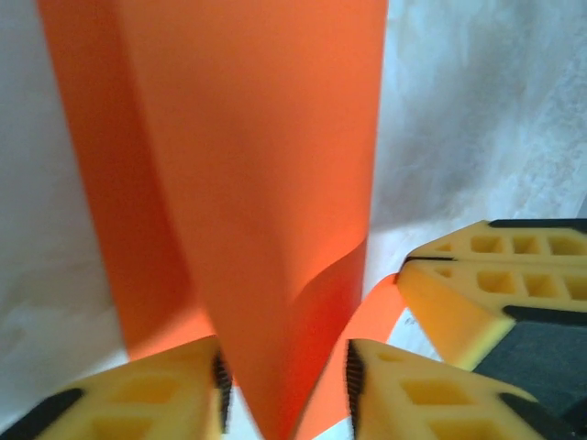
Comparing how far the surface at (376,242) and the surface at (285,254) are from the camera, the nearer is the surface at (285,254).
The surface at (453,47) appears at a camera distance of 0.15 m.
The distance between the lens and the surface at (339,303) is 0.15 m.
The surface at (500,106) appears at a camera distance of 0.20 m.
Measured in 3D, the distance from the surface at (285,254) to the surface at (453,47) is 0.11 m.
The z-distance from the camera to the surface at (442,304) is 0.12 m.
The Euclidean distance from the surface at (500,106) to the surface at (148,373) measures 0.22 m.
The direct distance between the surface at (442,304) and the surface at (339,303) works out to 0.04 m.
